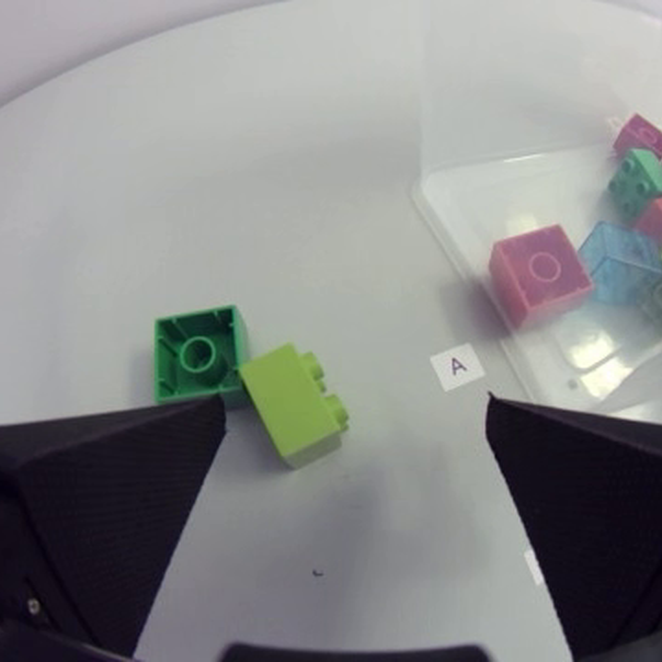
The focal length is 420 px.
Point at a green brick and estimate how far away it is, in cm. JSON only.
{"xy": [304, 414], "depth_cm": 11.7}
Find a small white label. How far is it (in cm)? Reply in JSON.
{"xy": [455, 365], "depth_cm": 15.7}
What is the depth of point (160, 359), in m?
0.134
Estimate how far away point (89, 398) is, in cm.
14.6
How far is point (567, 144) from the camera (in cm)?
21.7
